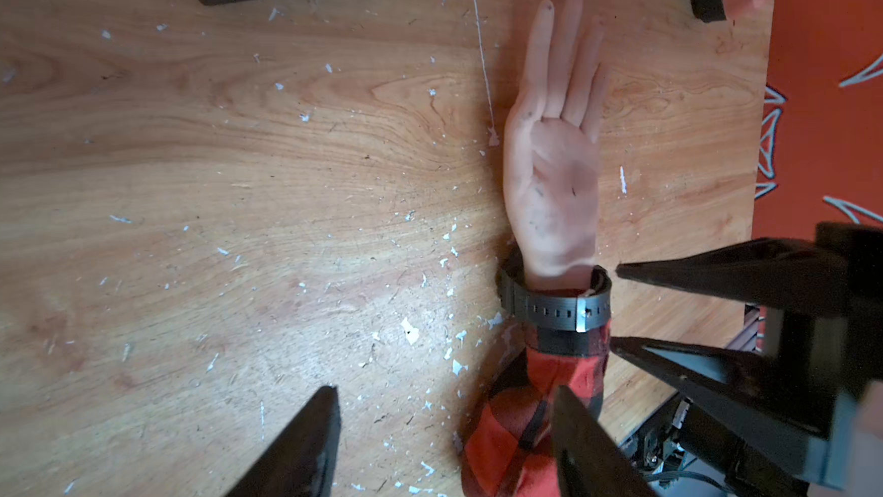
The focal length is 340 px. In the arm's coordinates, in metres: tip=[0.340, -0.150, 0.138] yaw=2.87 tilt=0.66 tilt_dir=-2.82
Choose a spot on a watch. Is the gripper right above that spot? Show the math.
Watch: at (556, 307)
Spot straight below the gripper: (329, 282)
Gap right in the image ≈ 0.136 m
Gap up in the image ≈ -0.027 m
Image right, in the arm's axes = (cos(yaw), sin(yaw)) = (cos(2.87), sin(2.87)) = (-0.963, 0.268)
Image up, in the arm's axes = (-sin(yaw), cos(yaw)) = (-0.268, -0.963)
Move = gap right · image right + gap up · image up = 0.136 · (-0.963, 0.268) + (-0.027) · (-0.268, -0.963) = (-0.124, 0.062) m
New position = tip + move = (0.340, -0.150) + (-0.124, 0.062) = (0.216, -0.088) m
Length of the move = √((-0.124)² + 0.062²) = 0.139 m
Lined up (within 0.02 m)? 0.139 ≥ 0.02, so no
